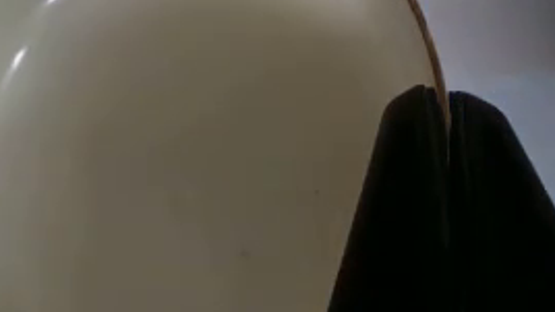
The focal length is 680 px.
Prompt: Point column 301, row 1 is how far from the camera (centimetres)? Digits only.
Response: 16.9

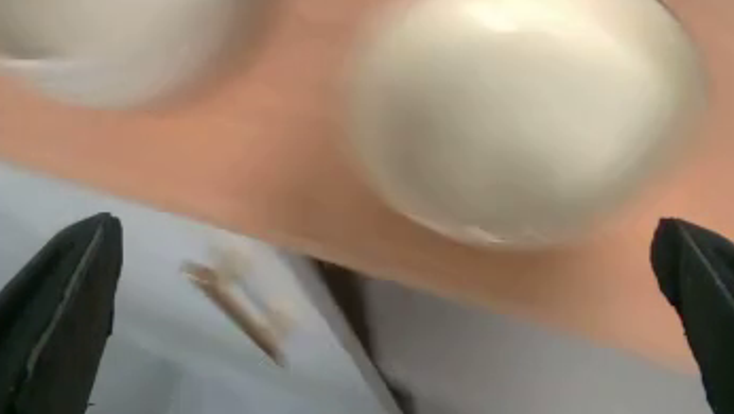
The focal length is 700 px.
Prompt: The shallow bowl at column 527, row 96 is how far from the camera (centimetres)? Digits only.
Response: 31.6

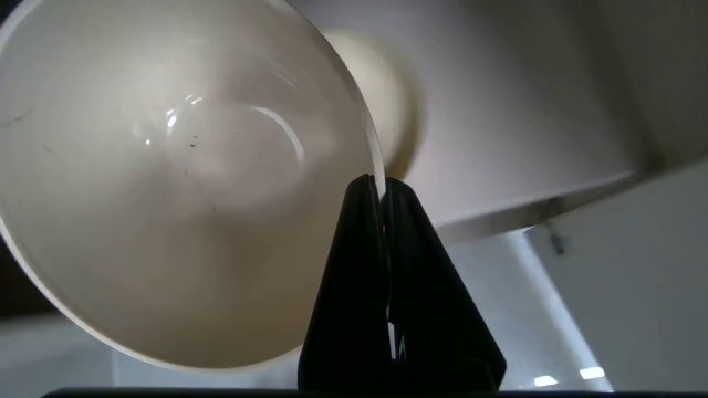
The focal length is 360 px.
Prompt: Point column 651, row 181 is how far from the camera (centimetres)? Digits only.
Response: 24.2

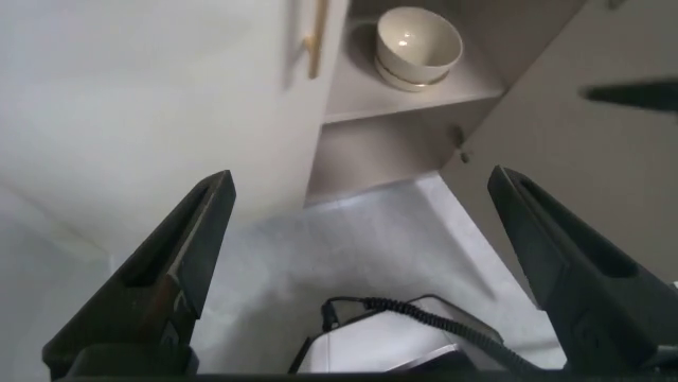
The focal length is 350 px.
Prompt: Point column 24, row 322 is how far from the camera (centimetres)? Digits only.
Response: 42.9

